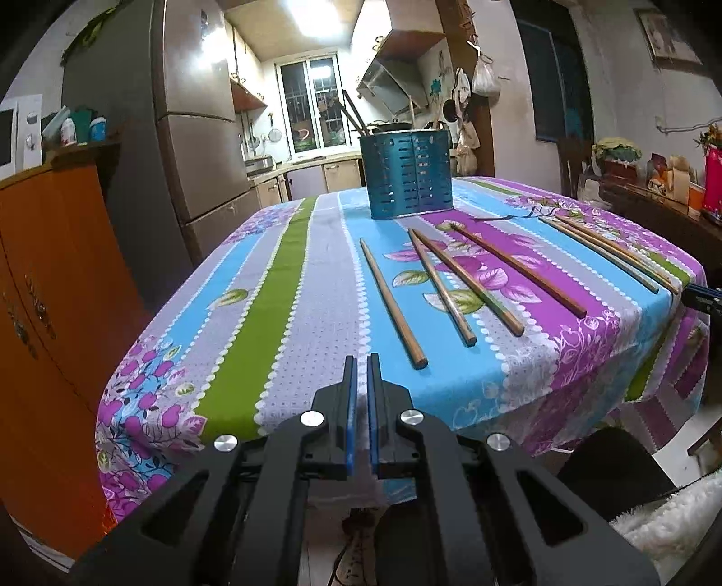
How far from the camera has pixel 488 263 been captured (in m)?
0.251

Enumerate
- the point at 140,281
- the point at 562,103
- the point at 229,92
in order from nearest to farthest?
the point at 140,281
the point at 229,92
the point at 562,103

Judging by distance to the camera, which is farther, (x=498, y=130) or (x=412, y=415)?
(x=498, y=130)

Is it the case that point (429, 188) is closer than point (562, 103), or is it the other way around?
point (429, 188)

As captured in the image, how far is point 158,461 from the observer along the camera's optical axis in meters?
0.133

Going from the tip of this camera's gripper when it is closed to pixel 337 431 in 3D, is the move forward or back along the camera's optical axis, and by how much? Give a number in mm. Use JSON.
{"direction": "back", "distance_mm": 57}

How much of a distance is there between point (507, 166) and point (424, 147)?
133.5 cm

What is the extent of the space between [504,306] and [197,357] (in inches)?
9.48

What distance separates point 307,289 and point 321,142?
3567 millimetres

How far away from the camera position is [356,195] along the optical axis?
2.234 ft

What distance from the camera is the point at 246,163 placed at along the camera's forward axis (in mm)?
2654

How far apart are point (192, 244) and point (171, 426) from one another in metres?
0.748

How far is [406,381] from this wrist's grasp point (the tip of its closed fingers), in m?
0.031

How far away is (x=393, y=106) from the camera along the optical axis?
227.3 cm

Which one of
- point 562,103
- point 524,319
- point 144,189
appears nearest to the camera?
point 524,319

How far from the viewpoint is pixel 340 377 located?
6.10 inches

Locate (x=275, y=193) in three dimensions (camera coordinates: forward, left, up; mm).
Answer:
(1982, 675, 821)

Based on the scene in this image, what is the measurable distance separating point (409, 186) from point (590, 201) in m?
1.748

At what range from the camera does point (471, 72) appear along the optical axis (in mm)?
1081

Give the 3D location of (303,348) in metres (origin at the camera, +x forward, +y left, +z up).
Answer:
(0.184, 0.040, -0.034)

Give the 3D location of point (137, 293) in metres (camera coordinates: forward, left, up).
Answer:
(0.676, 0.724, 0.015)

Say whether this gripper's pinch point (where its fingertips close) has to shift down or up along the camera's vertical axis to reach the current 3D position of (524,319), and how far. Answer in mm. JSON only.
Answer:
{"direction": "up", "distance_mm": 20}

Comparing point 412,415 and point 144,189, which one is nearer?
point 412,415

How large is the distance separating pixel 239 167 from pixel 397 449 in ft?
4.186

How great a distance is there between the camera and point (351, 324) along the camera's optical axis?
0.201 m

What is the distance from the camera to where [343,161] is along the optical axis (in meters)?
2.806

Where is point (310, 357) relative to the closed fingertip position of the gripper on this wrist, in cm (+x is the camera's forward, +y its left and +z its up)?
(4.5, 3.3, -0.3)
